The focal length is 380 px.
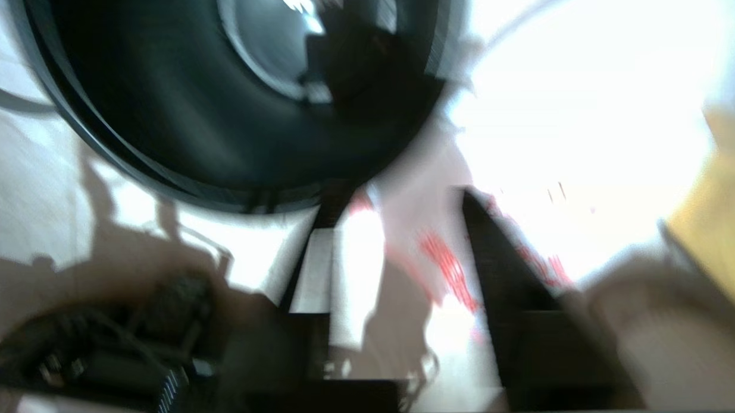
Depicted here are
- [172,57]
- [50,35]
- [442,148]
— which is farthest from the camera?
[442,148]

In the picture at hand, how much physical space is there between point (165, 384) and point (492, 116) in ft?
1.515

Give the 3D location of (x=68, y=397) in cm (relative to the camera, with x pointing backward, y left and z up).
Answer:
(-37.9, 30.4, -19.4)

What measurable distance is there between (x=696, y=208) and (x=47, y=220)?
896mm

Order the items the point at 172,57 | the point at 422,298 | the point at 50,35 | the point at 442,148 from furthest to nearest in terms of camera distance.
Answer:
the point at 422,298, the point at 442,148, the point at 172,57, the point at 50,35

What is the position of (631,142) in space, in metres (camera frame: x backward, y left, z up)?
(-0.424, -0.298, 0.072)

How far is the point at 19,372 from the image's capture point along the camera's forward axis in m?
0.383

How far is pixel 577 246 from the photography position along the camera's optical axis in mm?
486

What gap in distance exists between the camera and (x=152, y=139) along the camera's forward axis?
0.282 m

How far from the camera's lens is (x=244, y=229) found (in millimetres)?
578

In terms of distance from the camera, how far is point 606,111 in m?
0.414

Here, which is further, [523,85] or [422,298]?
[422,298]

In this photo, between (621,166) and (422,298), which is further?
(422,298)

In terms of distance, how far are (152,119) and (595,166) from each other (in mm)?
453

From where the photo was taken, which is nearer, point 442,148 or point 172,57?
point 172,57

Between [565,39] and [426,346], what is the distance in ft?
1.800

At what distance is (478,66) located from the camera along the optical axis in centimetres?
39.4

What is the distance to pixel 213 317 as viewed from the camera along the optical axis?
63.6 centimetres

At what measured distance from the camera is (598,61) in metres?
0.393

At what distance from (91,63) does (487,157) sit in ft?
1.283

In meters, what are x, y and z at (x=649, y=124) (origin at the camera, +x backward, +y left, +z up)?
(-0.420, -0.316, 0.092)

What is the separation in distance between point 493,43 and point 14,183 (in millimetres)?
668

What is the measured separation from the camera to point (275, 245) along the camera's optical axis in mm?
592
